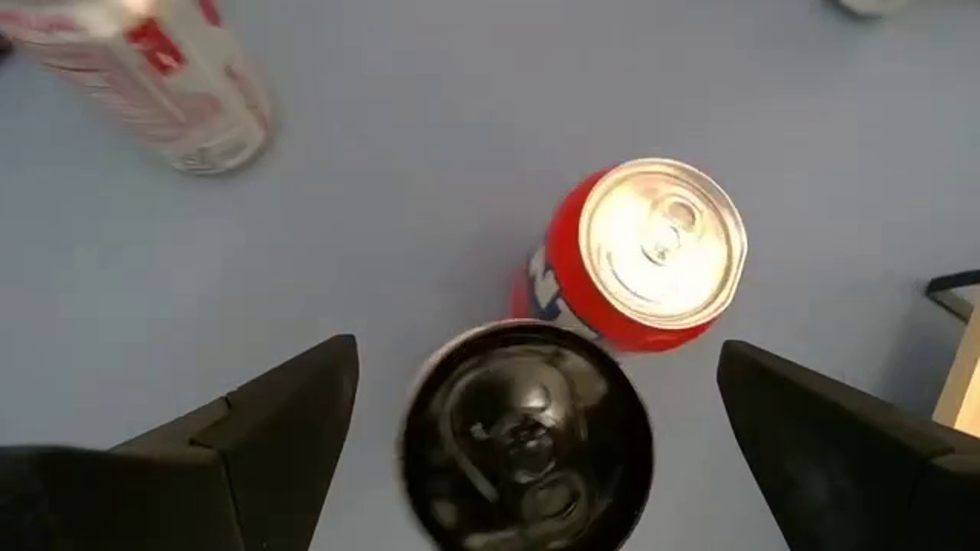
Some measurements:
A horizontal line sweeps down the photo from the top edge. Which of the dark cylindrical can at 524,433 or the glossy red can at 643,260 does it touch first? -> the glossy red can
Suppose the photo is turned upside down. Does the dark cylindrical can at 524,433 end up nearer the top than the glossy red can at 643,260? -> yes
